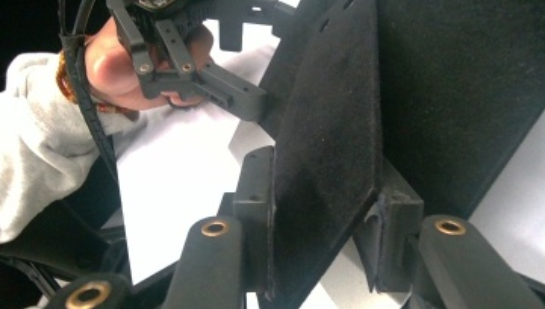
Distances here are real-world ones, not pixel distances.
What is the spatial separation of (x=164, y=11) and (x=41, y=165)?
0.655 feet

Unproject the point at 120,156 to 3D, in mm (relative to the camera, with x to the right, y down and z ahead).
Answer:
(-149, 2, 329)

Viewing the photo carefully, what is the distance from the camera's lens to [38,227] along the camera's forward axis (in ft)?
1.339

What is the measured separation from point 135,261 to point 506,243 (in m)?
0.208

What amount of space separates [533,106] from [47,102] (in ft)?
1.077

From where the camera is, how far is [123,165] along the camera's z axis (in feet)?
1.026

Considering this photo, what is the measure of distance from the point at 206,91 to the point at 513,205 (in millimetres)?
158

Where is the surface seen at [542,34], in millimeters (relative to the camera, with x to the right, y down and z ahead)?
(61, -27, 72)

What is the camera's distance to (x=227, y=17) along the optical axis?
234 millimetres

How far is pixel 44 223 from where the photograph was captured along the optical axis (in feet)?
1.350

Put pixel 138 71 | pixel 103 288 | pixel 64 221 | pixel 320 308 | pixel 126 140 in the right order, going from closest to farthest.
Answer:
1. pixel 103 288
2. pixel 320 308
3. pixel 138 71
4. pixel 126 140
5. pixel 64 221

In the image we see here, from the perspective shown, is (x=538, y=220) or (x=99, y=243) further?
(x=99, y=243)

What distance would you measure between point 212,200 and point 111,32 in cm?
14.3

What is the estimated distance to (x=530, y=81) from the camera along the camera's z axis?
74 mm

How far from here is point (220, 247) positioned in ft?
0.199

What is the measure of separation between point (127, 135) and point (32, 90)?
9.0cm

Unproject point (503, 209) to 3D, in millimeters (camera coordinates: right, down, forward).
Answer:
(83, 20, 115)

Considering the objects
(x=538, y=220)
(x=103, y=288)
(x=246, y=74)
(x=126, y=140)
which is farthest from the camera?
(x=126, y=140)

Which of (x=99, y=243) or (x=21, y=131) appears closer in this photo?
(x=21, y=131)

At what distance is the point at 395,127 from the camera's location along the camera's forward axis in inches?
3.96

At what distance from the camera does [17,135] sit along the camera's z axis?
28.7 centimetres

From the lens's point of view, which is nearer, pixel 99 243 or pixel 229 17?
pixel 229 17

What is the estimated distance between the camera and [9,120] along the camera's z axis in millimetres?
286
